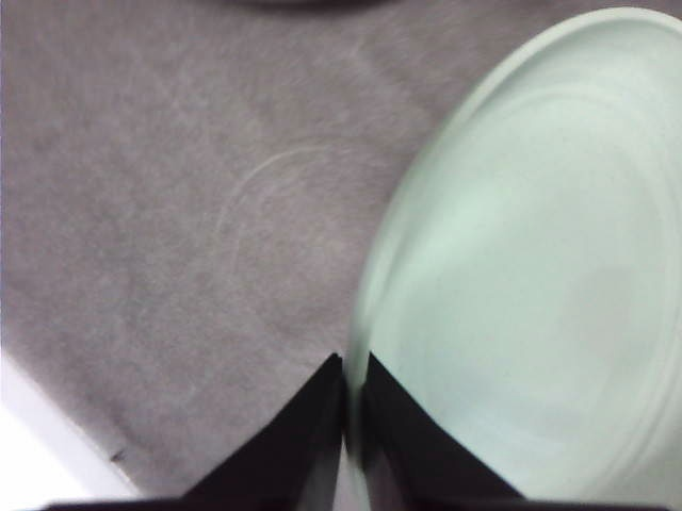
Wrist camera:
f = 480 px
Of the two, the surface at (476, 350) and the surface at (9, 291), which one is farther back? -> surface at (9, 291)
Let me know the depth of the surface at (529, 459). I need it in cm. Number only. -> 16.4
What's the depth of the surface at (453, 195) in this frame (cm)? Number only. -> 13.5
